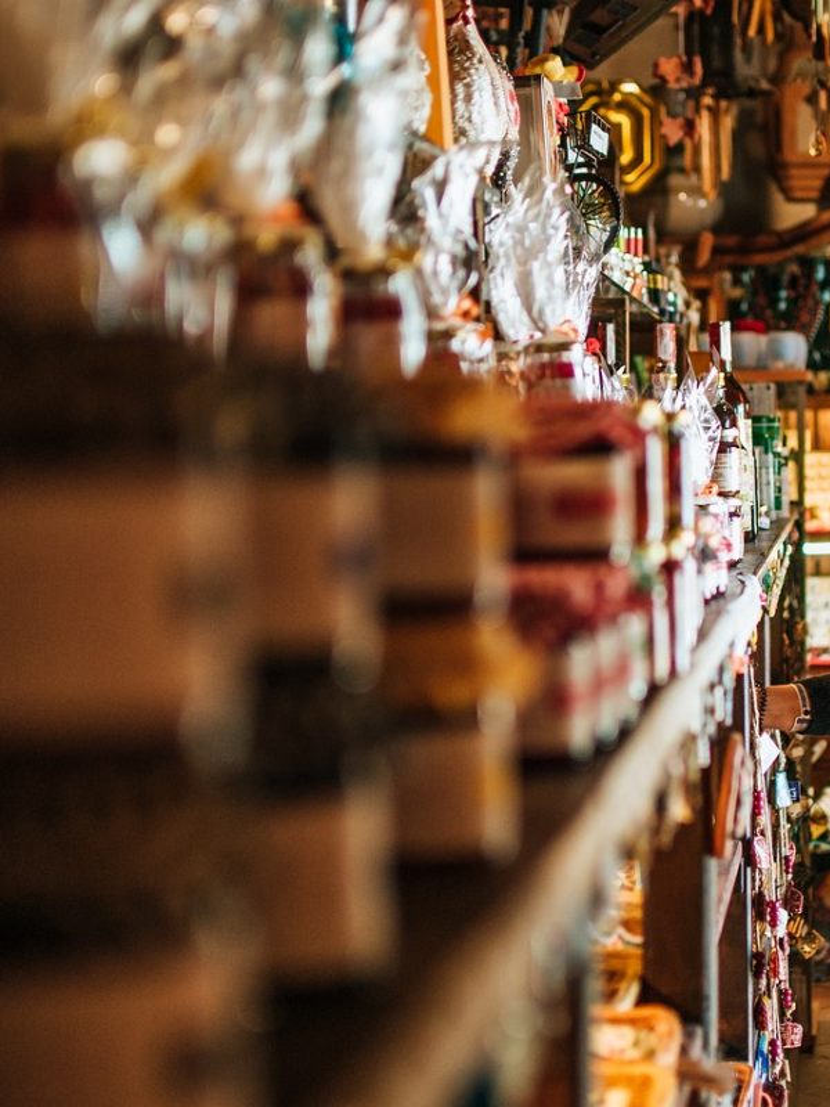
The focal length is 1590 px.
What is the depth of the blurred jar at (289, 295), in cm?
81.5
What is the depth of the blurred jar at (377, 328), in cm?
89.8
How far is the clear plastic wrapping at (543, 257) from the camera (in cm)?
160.8
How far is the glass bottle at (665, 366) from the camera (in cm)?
258.6
